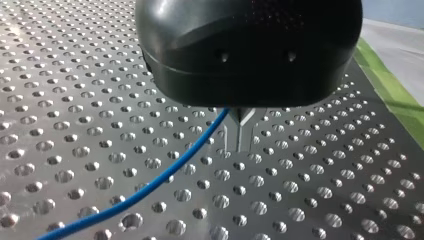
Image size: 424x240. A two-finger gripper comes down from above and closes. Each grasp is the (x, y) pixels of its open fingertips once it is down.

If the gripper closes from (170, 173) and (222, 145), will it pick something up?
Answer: Yes

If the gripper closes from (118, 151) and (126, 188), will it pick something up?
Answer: No

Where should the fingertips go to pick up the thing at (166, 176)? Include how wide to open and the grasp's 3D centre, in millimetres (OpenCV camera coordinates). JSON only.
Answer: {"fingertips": [[136, 166], [245, 154]], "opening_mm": 63, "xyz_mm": [-11, 17, 168]}

